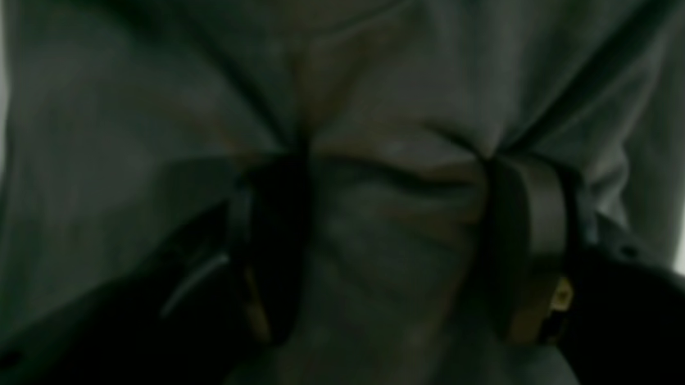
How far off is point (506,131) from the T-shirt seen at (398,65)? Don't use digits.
three centimetres
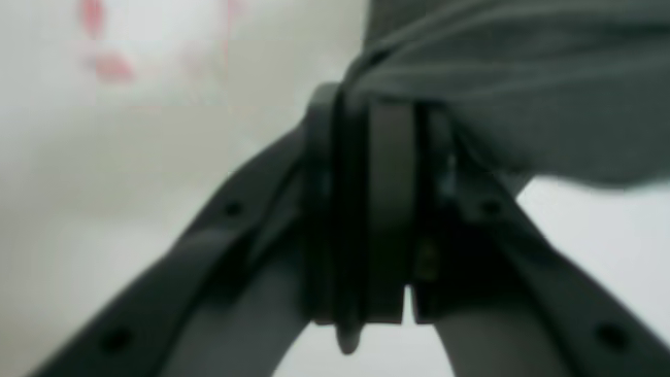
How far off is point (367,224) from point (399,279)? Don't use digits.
one centimetre
